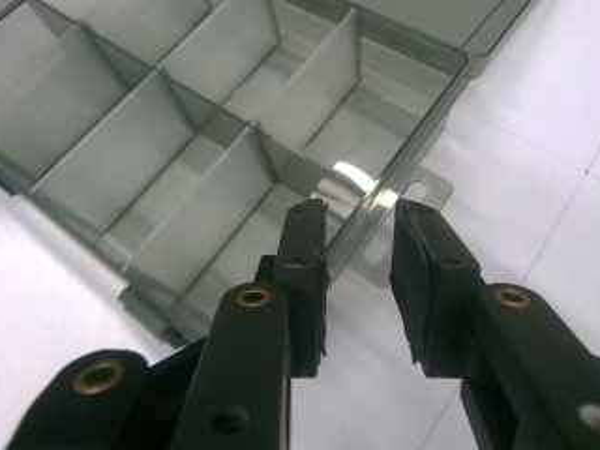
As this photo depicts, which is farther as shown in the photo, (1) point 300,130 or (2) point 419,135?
(1) point 300,130

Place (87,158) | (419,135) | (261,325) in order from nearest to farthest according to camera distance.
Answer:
(261,325), (419,135), (87,158)

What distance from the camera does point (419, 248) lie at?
0.247 ft

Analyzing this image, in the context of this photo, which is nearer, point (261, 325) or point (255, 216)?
point (261, 325)

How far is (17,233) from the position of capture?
0.194m

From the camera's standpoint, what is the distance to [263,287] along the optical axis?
0.238ft

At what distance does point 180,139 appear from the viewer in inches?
7.49

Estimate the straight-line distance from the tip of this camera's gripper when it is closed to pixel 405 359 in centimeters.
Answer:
5.7

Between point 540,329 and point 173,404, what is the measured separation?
0.055 m

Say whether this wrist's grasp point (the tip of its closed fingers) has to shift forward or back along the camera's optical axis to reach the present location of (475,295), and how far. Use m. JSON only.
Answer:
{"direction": "back", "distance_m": 0.044}

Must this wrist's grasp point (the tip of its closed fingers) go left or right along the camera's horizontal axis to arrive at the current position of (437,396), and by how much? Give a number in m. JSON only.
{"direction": "right", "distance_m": 0.031}

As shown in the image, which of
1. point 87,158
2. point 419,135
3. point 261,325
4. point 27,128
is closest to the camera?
point 261,325

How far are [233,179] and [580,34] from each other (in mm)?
176

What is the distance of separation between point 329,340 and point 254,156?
0.242ft

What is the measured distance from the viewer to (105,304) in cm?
17.2

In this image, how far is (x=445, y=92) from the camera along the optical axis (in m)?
0.134

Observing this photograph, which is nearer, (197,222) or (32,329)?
(197,222)

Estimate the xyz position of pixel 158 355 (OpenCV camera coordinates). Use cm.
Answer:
(-5.4, 5.0, 16.0)

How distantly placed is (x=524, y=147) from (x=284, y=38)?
0.420ft

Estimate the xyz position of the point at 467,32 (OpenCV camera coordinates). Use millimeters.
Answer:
(82, -94, 192)

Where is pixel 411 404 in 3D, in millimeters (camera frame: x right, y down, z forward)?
(39, 62, 138)

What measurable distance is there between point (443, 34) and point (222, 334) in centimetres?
19.0

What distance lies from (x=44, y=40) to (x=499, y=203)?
0.764 ft

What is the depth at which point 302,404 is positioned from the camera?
0.145 meters

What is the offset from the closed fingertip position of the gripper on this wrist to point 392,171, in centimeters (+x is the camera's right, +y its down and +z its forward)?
(1.3, -2.3, 1.6)

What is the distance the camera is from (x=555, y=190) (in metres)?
0.157

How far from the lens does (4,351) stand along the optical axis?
0.566 ft
